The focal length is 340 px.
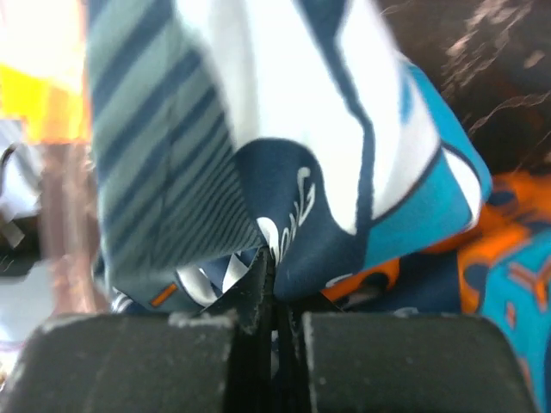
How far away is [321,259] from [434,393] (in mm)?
58

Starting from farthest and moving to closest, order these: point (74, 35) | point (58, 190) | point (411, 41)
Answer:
1. point (74, 35)
2. point (58, 190)
3. point (411, 41)

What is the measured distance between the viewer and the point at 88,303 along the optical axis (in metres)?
0.27

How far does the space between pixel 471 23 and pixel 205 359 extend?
0.714ft

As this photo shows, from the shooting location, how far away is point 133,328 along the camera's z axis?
3.3 cm

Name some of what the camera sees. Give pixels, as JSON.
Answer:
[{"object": "shorts", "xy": [344, 129]}]

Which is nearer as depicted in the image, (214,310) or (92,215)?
(214,310)

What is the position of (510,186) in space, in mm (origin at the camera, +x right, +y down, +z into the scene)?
(118, -12, 171)

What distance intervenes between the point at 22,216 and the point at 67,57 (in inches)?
7.36

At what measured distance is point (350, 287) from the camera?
0.491 feet

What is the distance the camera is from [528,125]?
0.568 feet

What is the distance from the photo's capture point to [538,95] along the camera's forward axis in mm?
170

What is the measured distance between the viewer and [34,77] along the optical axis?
1.279 feet

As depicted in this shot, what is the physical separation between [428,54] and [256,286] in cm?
17.5

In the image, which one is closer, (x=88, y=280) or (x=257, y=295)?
(x=257, y=295)

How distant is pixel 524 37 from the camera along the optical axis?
169mm

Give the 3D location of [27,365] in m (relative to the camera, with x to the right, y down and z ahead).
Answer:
(-0.023, 0.014, 0.031)

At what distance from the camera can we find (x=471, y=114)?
0.19 meters
